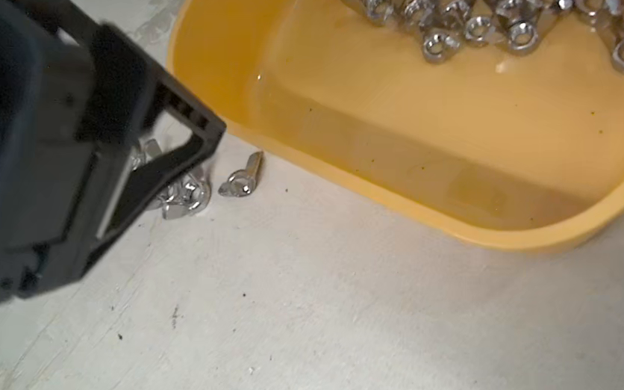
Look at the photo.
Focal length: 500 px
| camera range to the wing nuts at [484, 9] (centimeters) | 27.2 |
| closest to lens, the table at [407, 373] or the surface at [307, 289] | table at [407, 373] |
| the surface at [574, 328] distance to camera (centimeters) | 20.6 |
